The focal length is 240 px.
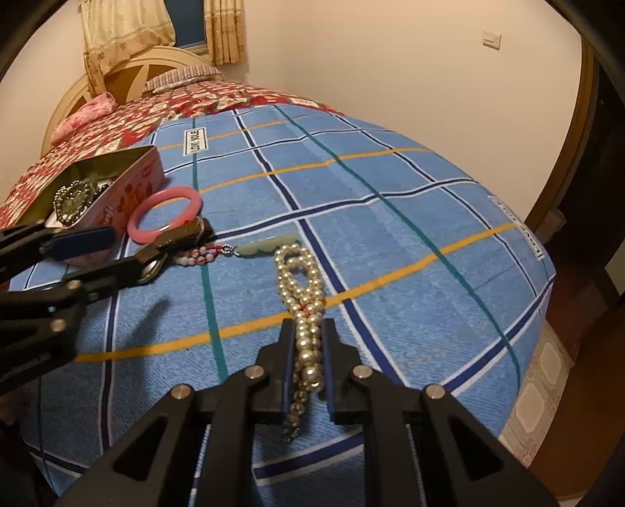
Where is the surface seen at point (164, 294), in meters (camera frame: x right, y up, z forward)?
(-0.093, -0.019, 0.139)

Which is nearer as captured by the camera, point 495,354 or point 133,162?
point 495,354

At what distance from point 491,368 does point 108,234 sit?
255 millimetres

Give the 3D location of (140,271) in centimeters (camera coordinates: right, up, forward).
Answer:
(-9.9, -0.3, 12.0)

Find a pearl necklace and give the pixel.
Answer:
[298,281]

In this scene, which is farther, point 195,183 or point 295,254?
point 195,183

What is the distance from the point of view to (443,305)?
0.411 feet

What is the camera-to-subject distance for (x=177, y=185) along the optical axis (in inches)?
8.55

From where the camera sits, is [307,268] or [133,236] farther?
[133,236]

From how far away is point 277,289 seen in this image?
0.143 m

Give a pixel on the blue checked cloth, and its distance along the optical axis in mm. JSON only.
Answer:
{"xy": [390, 218], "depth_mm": 182}

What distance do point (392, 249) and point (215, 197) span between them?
0.528 feet

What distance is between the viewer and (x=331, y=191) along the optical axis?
207mm

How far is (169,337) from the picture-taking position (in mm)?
120

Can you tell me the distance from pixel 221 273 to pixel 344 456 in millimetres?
128

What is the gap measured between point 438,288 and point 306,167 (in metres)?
0.178

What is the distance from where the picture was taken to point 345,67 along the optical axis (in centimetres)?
121.1

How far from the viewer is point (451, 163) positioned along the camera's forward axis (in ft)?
0.831

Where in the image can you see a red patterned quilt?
(187,101)

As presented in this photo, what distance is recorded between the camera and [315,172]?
0.230m
